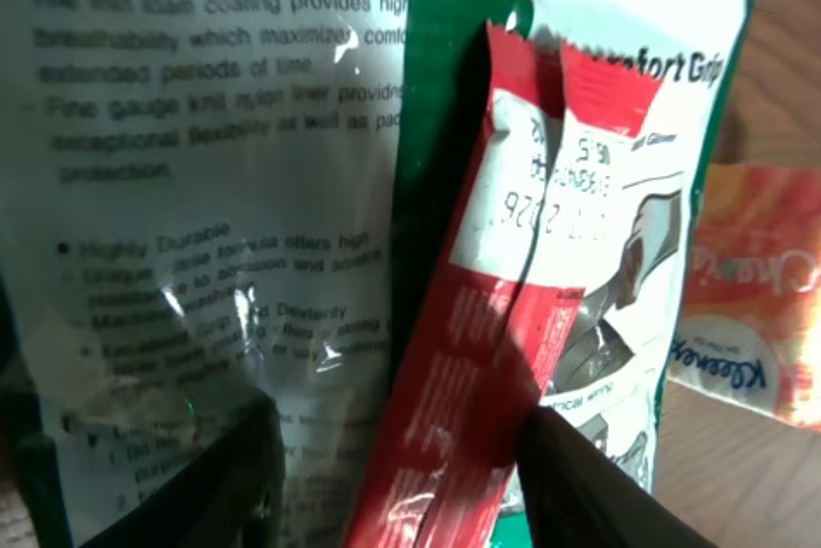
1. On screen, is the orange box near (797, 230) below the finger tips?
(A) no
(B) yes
A
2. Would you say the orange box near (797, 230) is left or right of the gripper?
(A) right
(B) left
A
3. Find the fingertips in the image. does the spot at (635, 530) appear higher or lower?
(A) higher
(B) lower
B
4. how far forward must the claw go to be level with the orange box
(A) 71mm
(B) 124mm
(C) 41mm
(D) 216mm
A
